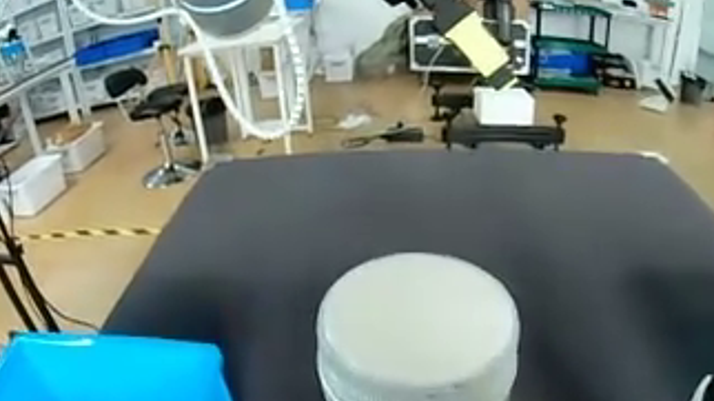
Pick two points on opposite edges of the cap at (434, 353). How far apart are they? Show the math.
Real span ~ 3.7 cm
Edges: (318, 353), (515, 353)
Span in pixels = 515 - 318 = 197 px
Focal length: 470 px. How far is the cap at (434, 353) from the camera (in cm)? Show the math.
Distance from the camera = focal length * real span / span in pixels = 470 * 3.7 / 197 = 8.8 cm
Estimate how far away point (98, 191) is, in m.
2.269
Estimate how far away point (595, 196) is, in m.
0.530
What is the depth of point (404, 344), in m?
0.085
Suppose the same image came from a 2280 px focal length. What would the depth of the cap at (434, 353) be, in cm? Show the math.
Distance from the camera = focal length * real span / span in pixels = 2280 * 3.7 / 197 = 42.8 cm
